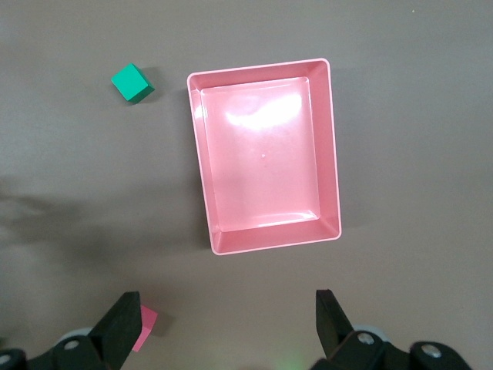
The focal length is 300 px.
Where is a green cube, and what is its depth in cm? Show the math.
Position in the image: (131, 81)
Edges: (121, 92), (144, 74)
Apparent span = √((144 - 121)² + (92 - 74)²) = 29 px
Real span ≈ 5.3 cm
Distance from the camera = focal length · real span / apparent span = 300 · 5.3 / 29 = 54.8 cm
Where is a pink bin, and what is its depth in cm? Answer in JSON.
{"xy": [263, 117], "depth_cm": 60.2}
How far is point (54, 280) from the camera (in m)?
0.642
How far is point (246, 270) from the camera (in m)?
0.659
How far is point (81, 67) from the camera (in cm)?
57.1
